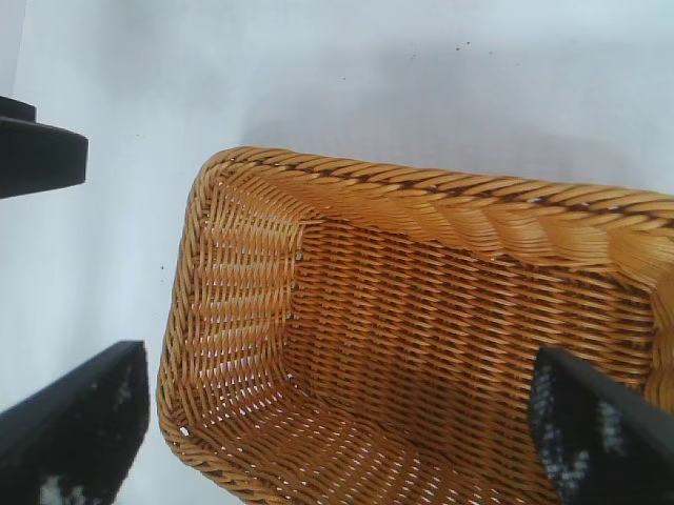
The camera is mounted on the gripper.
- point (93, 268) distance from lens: 45.0 cm.
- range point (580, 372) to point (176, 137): 35.7 cm.
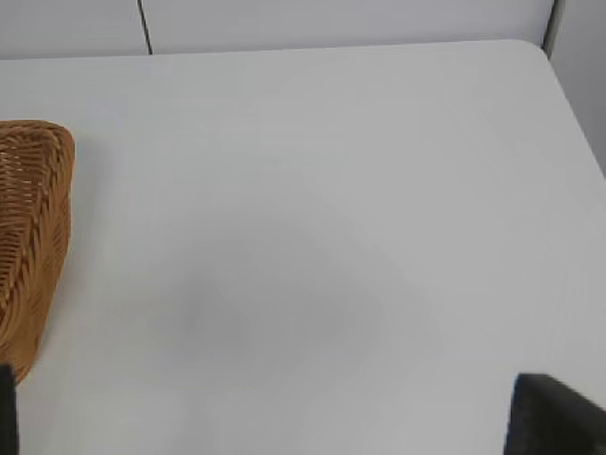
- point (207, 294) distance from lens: 45.8 cm.
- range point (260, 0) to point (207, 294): 32.4 cm.
